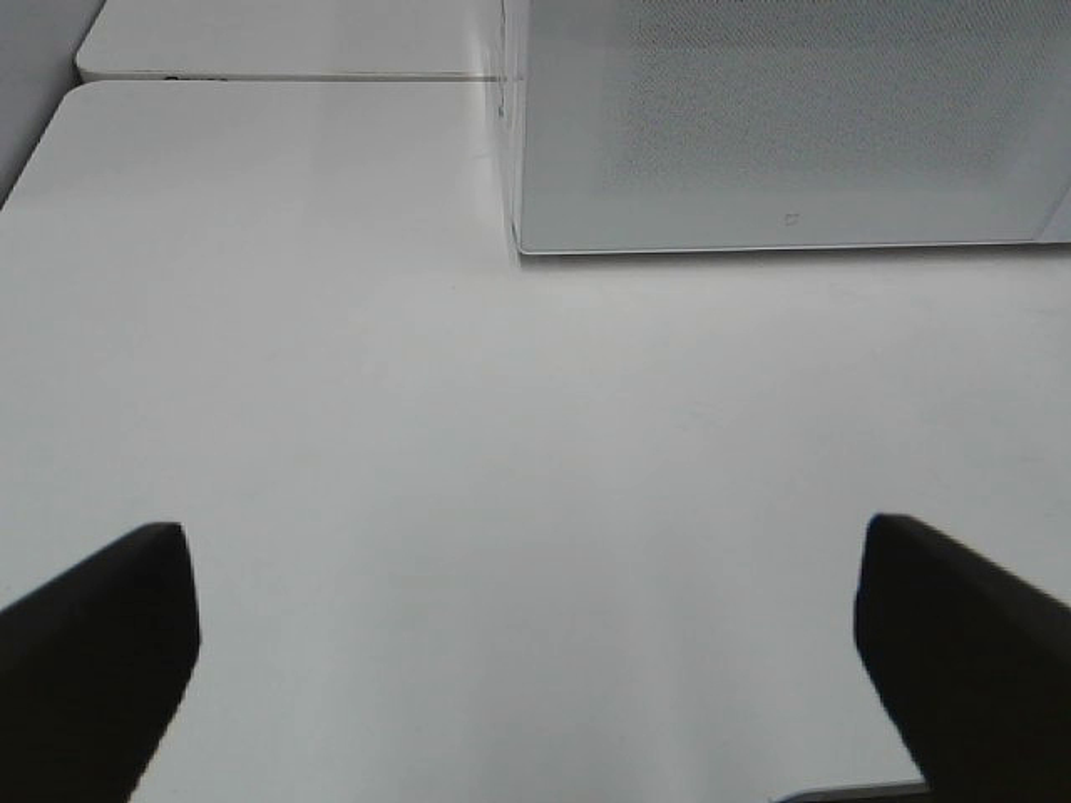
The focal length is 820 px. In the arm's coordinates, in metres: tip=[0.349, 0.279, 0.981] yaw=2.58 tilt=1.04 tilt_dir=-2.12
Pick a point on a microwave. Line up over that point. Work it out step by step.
Microwave: at (789, 119)
Going straight down, the gripper lands: below the image
Error right in the image: about 0.143 m
Error up in the image: about 0.345 m
Image right, in the arm's axes = (cos(yaw), sin(yaw)) = (cos(2.58), sin(2.58)) = (-0.846, 0.533)
Image up, in the arm's axes = (-sin(yaw), cos(yaw)) = (-0.533, -0.846)
Move = error right * image right + error up * image up = 0.143 * (-0.846, 0.533) + 0.345 * (-0.533, -0.846) = (-0.305, -0.216) m
New position = tip + move = (0.349, 0.279) + (-0.305, -0.216) = (0.044, 0.063) m
Distance to move = sqrt((-0.305)^2 + (-0.216)^2) = 0.374 m
Lined up already (within 0.02 m)? 0.374 >= 0.02, so no
